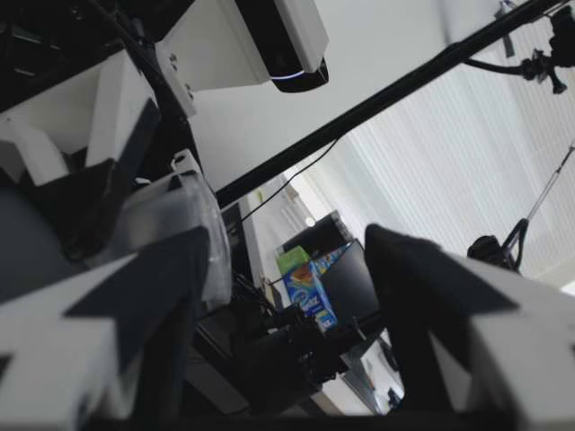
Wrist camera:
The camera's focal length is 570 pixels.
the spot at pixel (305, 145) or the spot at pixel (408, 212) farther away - the spot at pixel (408, 212)
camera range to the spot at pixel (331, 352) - 27.5 inches
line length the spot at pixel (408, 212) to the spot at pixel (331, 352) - 56.5 inches
